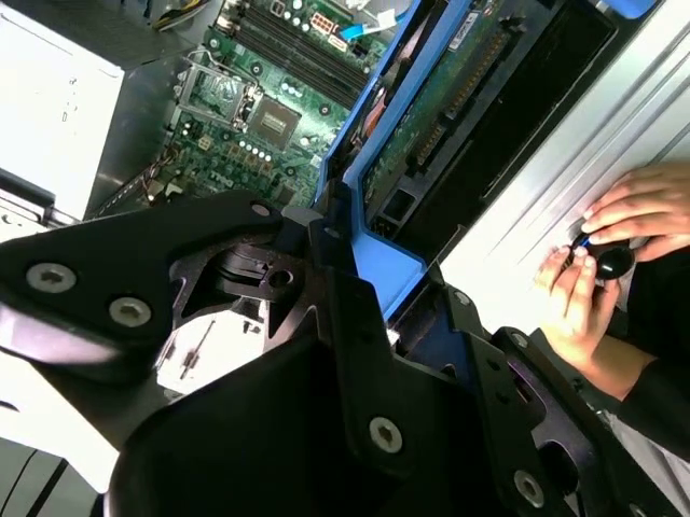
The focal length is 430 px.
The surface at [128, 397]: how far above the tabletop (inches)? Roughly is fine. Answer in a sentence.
It's 16 inches up.
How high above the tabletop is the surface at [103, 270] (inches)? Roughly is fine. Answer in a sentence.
Its height is 15 inches.
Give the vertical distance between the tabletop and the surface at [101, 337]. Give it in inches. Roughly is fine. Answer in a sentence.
Its height is 16 inches.
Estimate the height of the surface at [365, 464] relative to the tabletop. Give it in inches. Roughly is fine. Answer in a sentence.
It's 16 inches up.
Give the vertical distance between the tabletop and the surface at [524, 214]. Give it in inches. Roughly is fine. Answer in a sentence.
Its height is 0 inches.
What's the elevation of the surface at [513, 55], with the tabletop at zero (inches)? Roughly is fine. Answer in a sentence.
It's 13 inches up.
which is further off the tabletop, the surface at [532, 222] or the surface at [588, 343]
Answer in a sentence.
The surface at [588, 343] is higher.
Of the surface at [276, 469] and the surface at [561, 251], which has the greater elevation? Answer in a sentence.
The surface at [276, 469] is higher.
